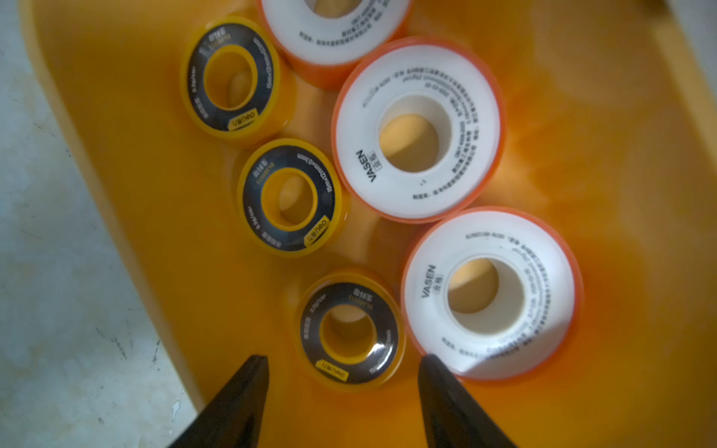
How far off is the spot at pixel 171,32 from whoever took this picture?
roughly 4.8 in
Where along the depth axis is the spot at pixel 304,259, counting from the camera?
roughly 5.6 in
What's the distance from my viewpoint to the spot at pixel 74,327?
roughly 6.9 in
